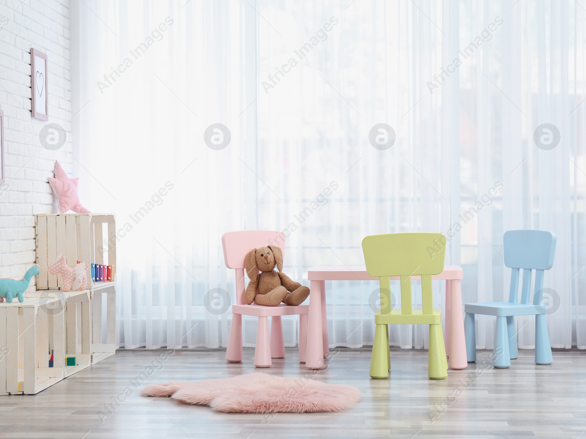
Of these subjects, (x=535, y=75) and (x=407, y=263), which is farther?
(x=535, y=75)

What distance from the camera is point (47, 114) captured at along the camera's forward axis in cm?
357

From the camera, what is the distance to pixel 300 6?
147 inches

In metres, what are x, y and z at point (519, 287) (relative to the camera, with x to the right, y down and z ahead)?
(1.37, 0.41, 3.58)

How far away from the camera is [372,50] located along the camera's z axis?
3.67m

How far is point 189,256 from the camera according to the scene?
12.4ft

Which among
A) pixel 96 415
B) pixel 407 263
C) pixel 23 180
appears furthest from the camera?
pixel 23 180

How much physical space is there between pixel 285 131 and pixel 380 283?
4.30ft

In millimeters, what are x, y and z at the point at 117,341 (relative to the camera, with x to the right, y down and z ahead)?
(-1117, 777, 3795)

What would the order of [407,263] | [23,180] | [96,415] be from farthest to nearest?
1. [23,180]
2. [407,263]
3. [96,415]

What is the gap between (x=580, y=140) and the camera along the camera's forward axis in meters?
3.58

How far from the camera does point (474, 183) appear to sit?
3.66 metres

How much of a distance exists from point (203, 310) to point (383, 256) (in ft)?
4.67

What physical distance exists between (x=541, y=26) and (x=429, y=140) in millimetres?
946

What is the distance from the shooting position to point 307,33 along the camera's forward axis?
12.2ft

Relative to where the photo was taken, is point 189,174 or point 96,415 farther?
point 189,174

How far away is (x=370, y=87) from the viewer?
145 inches

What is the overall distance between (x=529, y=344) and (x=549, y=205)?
0.85 metres

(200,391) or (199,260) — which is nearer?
(200,391)

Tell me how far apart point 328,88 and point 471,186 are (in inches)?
42.3

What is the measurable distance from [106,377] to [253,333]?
1.03m

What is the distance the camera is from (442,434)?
2.05 m

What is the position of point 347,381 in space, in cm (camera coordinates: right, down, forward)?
(26, 77, 283)
